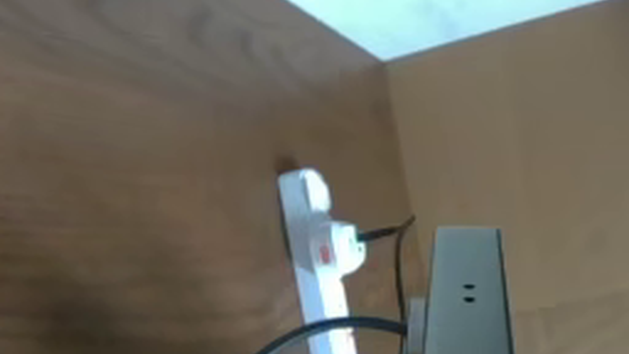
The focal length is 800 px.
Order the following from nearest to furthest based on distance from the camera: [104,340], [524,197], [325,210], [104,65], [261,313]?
[104,340], [104,65], [261,313], [325,210], [524,197]

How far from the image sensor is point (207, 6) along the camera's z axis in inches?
29.67

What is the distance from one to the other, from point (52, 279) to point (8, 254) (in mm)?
34

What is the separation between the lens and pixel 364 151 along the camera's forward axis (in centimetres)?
106.1

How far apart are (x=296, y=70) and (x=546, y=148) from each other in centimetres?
40.7

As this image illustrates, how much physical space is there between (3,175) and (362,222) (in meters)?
0.56

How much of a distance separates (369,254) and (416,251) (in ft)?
0.62

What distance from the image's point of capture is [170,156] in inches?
25.22

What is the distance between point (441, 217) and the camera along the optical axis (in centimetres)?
116.9

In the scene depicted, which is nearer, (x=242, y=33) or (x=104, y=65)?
(x=104, y=65)

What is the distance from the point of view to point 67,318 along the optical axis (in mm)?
501

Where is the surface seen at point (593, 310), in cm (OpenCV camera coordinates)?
(38.5, 18.7, 106.1)

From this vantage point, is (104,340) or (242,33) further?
(242,33)

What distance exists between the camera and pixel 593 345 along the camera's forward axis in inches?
41.62

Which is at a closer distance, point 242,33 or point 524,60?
point 242,33

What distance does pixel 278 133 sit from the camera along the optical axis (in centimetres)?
83.1

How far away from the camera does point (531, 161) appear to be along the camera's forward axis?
1.11 meters

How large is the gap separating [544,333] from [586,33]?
1.416 ft

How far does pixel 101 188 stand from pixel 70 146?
0.115ft

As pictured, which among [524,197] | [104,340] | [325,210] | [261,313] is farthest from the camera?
[524,197]

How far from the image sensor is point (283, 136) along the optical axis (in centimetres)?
84.3

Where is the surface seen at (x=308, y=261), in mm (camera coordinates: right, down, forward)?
(-2, 81, 784)

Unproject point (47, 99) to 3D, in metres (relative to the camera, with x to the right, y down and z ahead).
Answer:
(-0.158, -0.048, 0.529)
